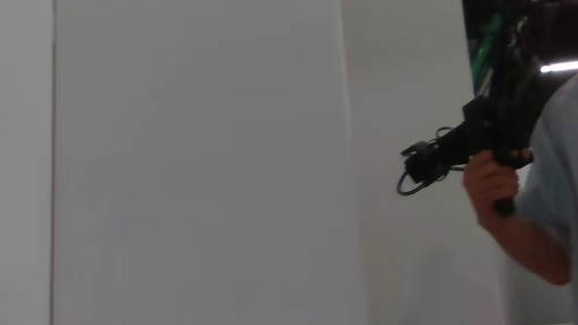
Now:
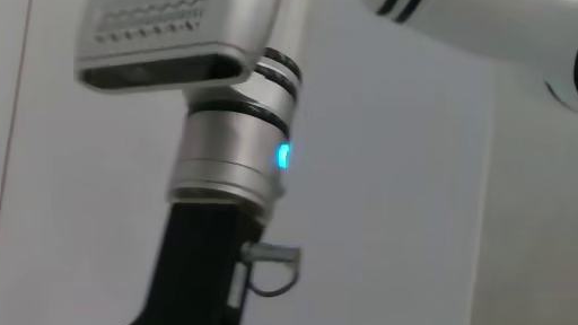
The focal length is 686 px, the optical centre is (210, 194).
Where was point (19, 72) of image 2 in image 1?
out of view
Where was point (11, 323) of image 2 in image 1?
out of view
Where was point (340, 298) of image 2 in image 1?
out of view
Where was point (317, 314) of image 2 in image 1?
out of view
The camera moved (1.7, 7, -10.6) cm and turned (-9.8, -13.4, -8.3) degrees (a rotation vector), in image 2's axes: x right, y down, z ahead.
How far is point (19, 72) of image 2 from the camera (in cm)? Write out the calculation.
Same point in image 1: out of view, so can't triangulate
Depth by eye ≈ 63.0 cm
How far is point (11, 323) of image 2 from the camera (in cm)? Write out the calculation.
Same point in image 1: out of view, so can't triangulate
Depth by eye ≈ 65.4 cm
